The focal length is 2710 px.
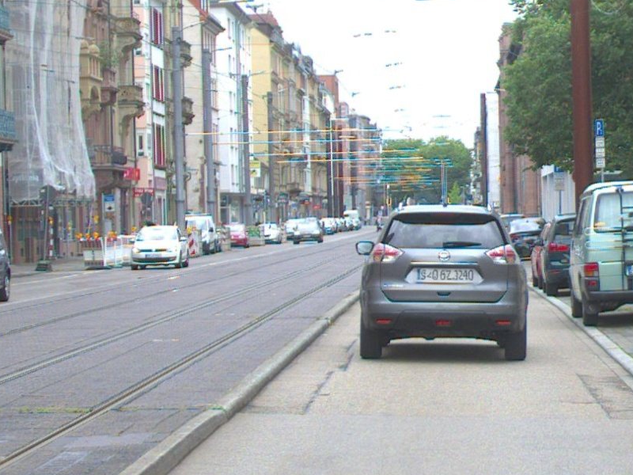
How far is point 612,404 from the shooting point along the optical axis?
74.1 ft

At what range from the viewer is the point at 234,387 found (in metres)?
22.7

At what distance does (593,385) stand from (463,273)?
3608mm

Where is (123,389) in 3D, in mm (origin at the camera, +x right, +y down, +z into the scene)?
(-1607, 1258, 22656)

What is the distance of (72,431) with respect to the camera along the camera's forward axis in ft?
59.9

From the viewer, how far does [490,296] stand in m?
28.3

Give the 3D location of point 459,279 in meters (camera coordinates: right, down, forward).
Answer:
(1.48, 0.43, 28.22)

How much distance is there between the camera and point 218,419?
18572 mm

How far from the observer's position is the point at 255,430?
19.4m

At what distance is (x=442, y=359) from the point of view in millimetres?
29245

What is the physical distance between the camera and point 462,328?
93.2ft

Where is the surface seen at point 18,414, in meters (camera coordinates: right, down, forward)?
(-2.17, 1.28, 19.92)

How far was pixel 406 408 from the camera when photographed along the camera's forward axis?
72.0ft
